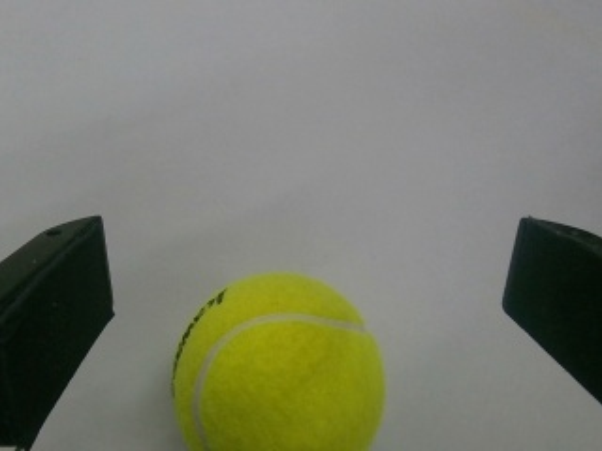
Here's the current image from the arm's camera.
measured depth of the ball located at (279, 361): 0.104 meters
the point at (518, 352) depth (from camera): 0.203 meters
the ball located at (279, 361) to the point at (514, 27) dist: 0.342 meters
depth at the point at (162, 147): 0.200 meters
